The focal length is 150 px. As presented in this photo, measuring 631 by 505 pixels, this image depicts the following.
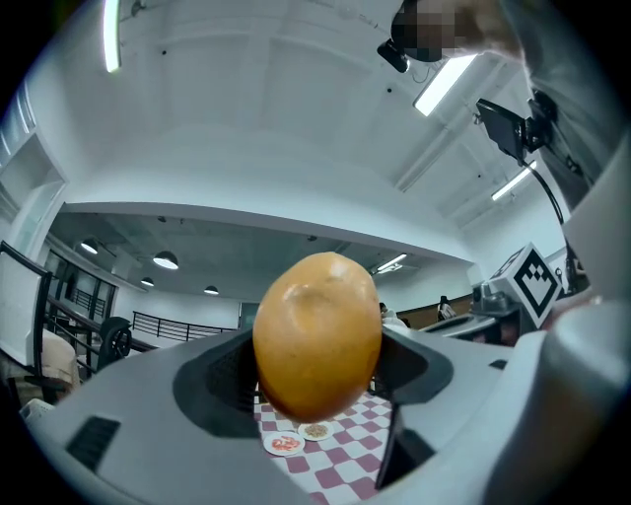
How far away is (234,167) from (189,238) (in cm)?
350.4

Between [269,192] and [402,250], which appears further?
[402,250]

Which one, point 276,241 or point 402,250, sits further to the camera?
point 276,241

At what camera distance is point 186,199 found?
109.2 centimetres

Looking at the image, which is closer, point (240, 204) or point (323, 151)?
point (240, 204)

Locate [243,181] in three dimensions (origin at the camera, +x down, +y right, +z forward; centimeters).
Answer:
(-76.3, -76.9, 140.2)

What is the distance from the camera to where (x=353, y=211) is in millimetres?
1775

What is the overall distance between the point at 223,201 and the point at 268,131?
60.47 inches

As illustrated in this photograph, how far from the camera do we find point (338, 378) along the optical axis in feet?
0.248

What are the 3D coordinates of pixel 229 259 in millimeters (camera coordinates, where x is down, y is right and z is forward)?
(226, -3083, 4894)

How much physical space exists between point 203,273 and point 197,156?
5650mm

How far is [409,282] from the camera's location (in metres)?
5.253

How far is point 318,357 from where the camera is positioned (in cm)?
7.8

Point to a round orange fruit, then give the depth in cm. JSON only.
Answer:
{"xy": [317, 336], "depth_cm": 8.2}

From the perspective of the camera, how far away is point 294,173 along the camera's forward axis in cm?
171.9

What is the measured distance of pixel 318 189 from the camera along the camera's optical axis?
5.685ft

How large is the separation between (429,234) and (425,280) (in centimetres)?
334.8

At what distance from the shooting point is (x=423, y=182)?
8.237ft
